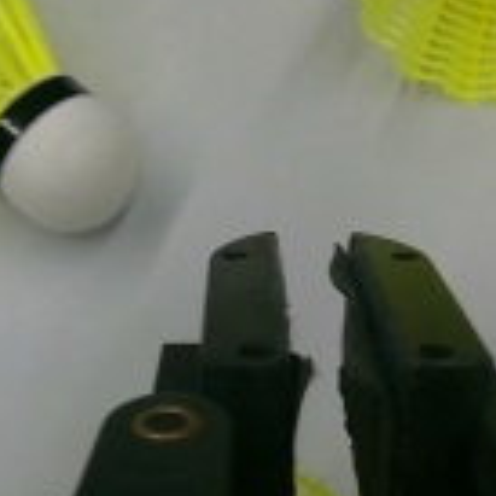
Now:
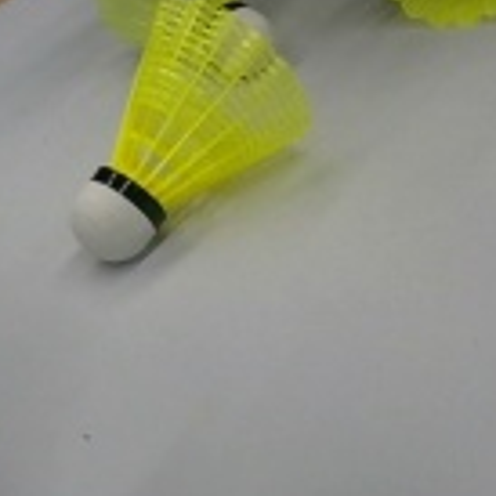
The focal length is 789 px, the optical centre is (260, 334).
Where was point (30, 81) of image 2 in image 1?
out of view
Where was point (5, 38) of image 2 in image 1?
out of view
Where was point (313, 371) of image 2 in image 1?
out of view
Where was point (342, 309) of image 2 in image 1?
out of view
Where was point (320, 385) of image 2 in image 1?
out of view
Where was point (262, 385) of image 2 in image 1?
out of view
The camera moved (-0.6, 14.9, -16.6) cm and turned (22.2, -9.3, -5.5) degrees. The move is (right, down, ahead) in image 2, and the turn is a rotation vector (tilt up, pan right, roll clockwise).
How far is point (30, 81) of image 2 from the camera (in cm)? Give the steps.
In image 1: out of view, so can't triangulate
Depth by eye ≈ 38.2 cm
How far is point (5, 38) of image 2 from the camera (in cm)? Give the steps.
In image 1: out of view, so can't triangulate
Depth by eye ≈ 43.5 cm
